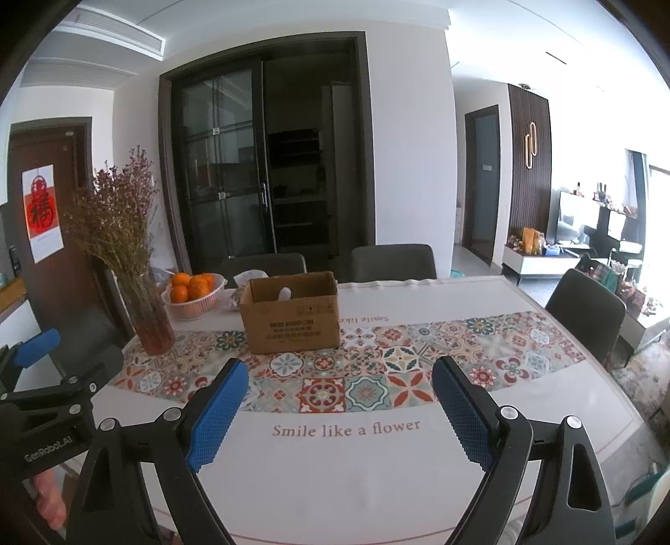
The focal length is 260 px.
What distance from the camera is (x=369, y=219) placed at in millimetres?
1704

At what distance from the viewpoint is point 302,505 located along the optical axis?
293mm

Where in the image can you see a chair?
(586, 315)

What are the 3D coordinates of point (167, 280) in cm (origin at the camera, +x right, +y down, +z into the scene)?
(-136.8, -6.8, 173.0)

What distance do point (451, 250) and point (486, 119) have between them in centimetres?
234.4

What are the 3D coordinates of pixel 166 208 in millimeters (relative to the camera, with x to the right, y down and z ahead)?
(-1348, -624, 1612)

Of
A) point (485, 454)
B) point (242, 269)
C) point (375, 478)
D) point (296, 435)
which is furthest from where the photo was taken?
point (242, 269)

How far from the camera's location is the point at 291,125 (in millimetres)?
1665

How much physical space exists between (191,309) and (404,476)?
2.593ft

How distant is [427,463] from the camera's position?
0.35 metres

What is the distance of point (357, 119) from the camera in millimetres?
1579

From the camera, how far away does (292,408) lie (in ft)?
1.57

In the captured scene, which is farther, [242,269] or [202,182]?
[202,182]

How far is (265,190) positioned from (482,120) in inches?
122.09

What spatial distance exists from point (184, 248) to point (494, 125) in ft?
12.05

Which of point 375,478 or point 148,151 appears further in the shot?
point 148,151

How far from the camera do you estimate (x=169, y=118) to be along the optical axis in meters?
1.36

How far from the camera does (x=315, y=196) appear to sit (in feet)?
8.85
